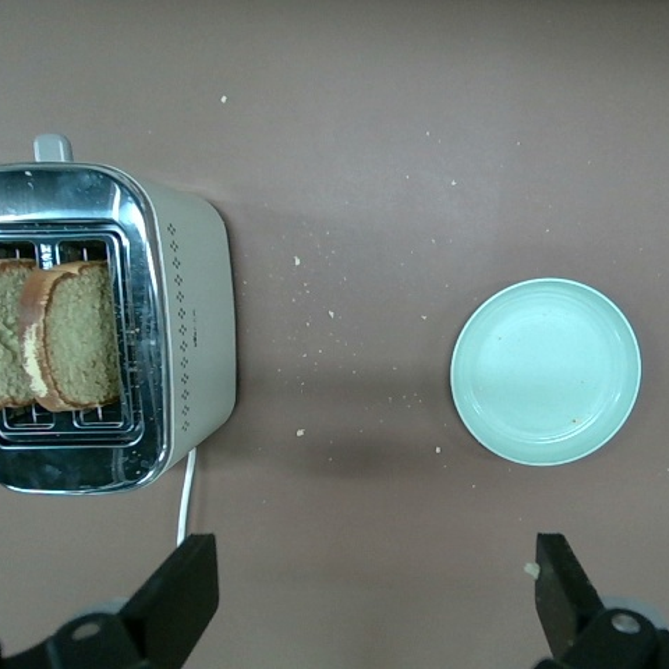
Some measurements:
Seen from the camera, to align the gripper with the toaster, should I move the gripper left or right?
Left

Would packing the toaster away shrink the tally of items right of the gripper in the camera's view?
No

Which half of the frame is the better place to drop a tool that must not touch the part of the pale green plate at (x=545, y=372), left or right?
Left

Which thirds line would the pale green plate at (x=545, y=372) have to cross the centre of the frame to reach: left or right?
Left

